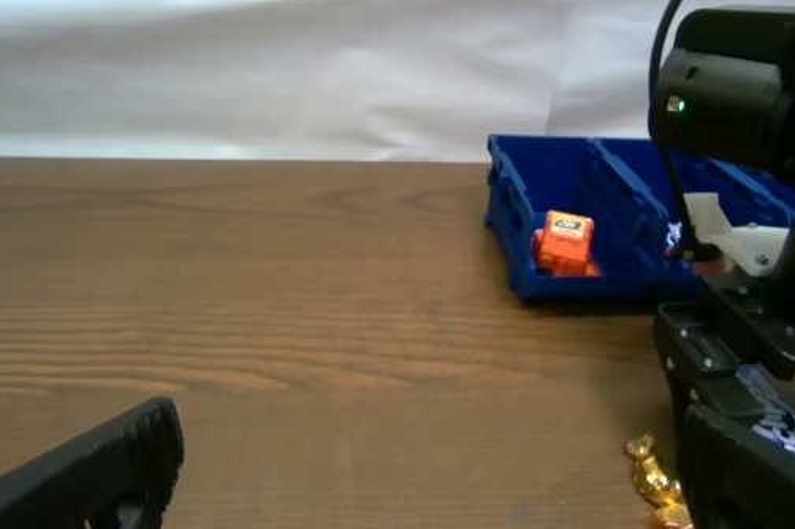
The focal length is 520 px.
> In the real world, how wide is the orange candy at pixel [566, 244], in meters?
~0.044 m
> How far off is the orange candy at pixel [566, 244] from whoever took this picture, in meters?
~0.389 m
